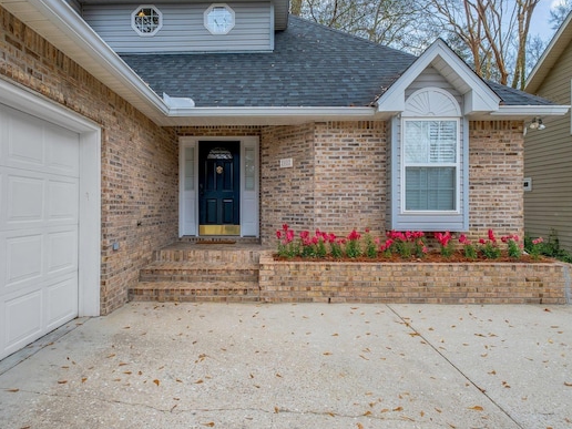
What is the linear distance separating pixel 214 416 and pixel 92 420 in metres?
0.79

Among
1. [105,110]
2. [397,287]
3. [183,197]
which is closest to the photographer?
[105,110]

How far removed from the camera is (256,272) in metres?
5.51

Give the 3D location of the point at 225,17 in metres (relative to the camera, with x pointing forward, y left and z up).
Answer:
(7.72, 1.36, 4.42)

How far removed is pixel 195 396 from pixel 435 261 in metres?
4.11

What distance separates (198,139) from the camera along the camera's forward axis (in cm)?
729

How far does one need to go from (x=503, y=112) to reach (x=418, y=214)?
214 cm

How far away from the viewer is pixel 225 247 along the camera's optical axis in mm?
6266

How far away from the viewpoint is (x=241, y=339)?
3.65 metres

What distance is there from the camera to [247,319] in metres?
4.26

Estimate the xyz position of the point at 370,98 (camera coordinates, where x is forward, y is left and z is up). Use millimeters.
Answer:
(6105, -1438, 1996)

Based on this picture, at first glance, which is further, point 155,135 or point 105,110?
point 155,135

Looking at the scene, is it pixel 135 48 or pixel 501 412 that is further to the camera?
pixel 135 48

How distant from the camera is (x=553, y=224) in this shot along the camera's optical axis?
9.90 m

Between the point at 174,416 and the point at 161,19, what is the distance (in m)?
8.05

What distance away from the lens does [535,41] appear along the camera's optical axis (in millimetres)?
14099

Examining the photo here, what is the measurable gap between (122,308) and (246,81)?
14.7ft

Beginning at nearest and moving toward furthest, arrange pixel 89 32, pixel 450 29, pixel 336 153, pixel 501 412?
pixel 501 412
pixel 89 32
pixel 336 153
pixel 450 29

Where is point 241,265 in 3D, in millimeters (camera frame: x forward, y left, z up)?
(5596, 725, -810)

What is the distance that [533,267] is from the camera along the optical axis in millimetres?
5242

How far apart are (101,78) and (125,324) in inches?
112

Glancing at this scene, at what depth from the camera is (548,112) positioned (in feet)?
19.9

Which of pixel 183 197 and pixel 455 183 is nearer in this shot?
pixel 455 183
